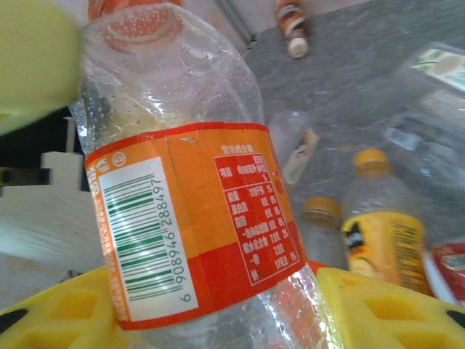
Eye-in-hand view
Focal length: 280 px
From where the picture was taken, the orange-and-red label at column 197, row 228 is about 60 mm away.
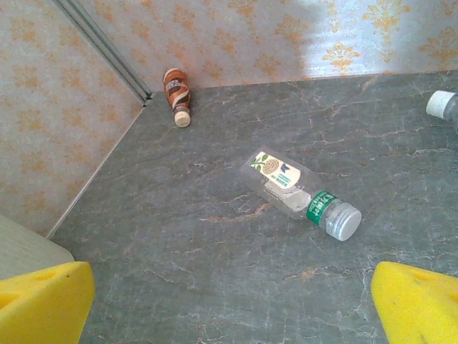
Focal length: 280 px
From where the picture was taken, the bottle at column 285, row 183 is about 341 mm away.
